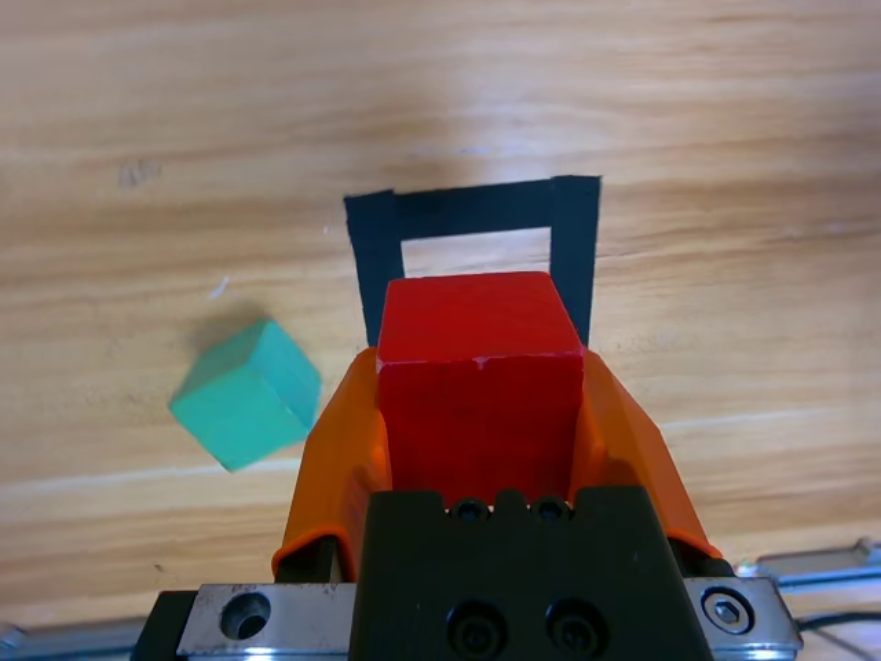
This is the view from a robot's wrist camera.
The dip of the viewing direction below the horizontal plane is 62°.
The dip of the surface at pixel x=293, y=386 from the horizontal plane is 89°.
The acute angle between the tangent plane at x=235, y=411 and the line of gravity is 89°.
